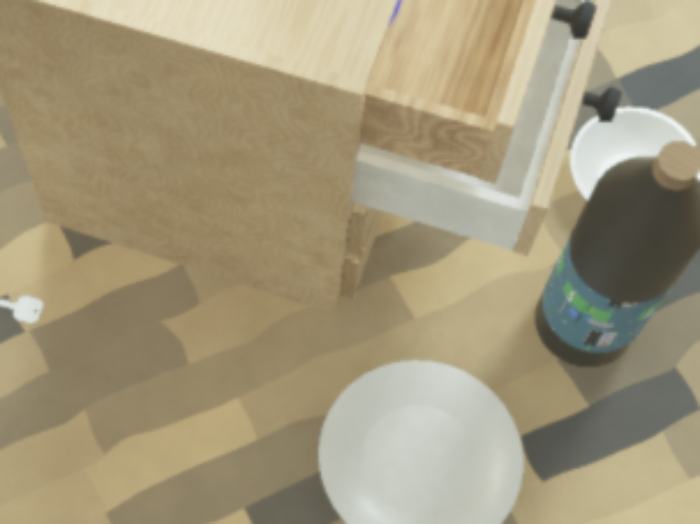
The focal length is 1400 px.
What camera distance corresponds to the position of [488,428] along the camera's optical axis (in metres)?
1.22

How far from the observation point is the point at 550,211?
1.31 m

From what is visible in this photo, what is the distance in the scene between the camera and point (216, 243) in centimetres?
119.9

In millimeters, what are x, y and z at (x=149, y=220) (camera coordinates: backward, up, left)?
(-1199, 36, 173)

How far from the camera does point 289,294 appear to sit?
1.25m

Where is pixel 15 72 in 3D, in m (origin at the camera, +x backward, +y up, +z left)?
(-1.022, 0.141, 0.247)

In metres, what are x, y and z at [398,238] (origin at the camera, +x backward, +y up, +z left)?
(-1.292, 0.021, -0.043)

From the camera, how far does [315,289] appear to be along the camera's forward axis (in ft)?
4.01

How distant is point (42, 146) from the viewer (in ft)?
3.70

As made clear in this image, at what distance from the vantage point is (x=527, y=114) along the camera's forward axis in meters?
1.11

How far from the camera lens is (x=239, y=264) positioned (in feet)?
4.02

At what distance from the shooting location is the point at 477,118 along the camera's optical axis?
0.93m
